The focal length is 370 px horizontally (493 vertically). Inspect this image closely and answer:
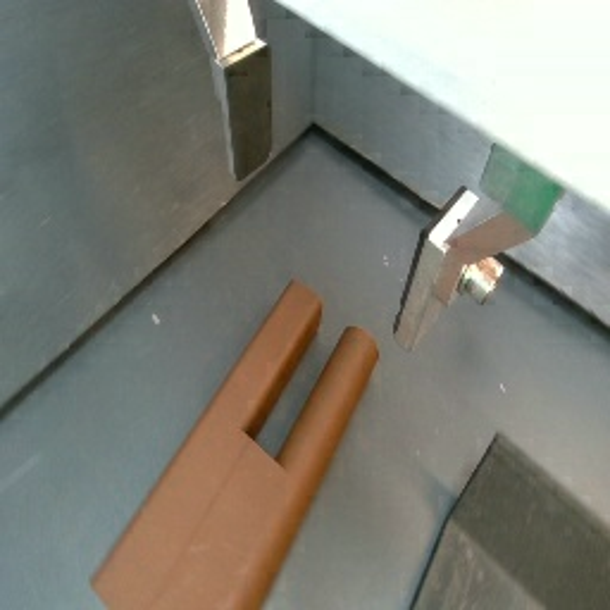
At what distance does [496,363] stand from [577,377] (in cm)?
5.1

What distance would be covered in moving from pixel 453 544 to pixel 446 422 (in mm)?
52

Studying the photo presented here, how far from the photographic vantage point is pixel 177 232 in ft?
0.834

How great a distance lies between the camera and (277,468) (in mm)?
177

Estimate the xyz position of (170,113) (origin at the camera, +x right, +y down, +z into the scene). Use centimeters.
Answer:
(-8.6, -9.8, 24.9)

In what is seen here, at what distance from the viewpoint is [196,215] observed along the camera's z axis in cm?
26.2

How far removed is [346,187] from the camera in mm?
303

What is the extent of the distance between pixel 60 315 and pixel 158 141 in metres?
0.102

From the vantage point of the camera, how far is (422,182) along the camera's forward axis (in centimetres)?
28.7

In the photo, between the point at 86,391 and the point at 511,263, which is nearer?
the point at 86,391

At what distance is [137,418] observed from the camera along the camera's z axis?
8.21 inches

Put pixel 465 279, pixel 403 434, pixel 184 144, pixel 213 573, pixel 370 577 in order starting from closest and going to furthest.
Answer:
1. pixel 465 279
2. pixel 213 573
3. pixel 370 577
4. pixel 403 434
5. pixel 184 144

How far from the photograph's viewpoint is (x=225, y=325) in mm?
239

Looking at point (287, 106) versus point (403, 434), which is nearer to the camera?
point (403, 434)

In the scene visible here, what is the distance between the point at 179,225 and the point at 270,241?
0.208 feet

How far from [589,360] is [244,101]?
0.245 metres

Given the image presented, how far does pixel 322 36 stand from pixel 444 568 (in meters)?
0.306

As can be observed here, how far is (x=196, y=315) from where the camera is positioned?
24.1 cm

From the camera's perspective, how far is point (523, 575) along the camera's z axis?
0.173 metres

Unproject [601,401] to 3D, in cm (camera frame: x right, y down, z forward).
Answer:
(18.7, 4.3, 22.7)

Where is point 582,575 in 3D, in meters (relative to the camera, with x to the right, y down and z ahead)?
(0.125, 0.088, 0.162)

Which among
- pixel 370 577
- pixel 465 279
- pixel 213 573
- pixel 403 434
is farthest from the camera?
pixel 403 434

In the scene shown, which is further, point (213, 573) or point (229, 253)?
point (229, 253)
